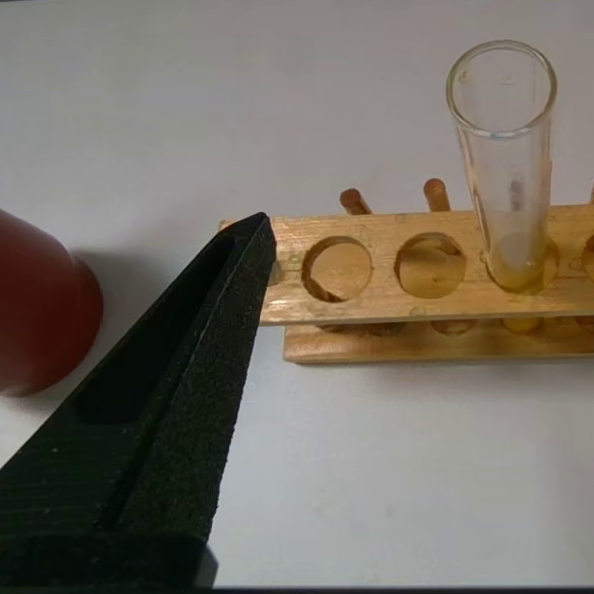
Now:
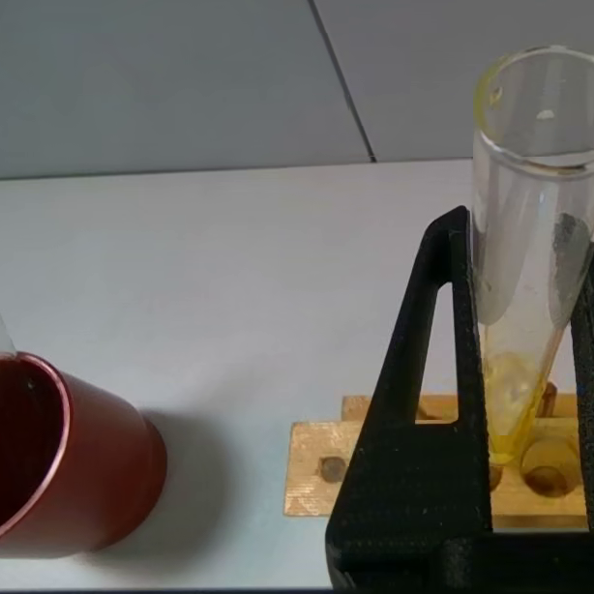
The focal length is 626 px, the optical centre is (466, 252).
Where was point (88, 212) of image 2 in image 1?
[0, 44]
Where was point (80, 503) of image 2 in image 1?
out of view
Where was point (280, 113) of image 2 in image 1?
out of view
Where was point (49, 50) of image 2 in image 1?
out of view
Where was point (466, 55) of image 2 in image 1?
out of view
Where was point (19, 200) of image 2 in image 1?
out of view
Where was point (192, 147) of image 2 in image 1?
out of view
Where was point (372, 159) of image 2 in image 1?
out of view
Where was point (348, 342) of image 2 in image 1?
[301, 174]
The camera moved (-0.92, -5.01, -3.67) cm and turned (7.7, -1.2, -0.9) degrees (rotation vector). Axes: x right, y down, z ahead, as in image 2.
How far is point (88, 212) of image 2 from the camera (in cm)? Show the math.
Same point in image 1: (0, 44)
Lens distortion: too large to triangulate
Depth by eye ~ 42.2 cm
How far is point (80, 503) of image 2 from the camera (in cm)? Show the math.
Same point in image 1: out of view, so can't triangulate
Depth by eye ~ 26.5 cm
